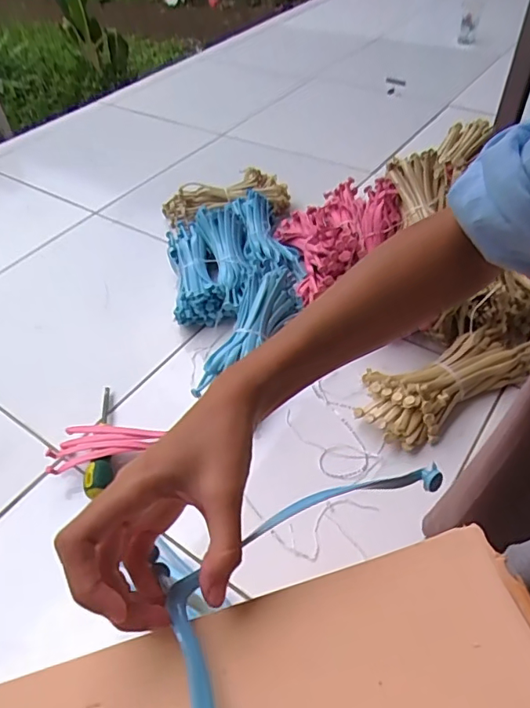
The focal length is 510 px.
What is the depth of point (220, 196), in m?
0.917
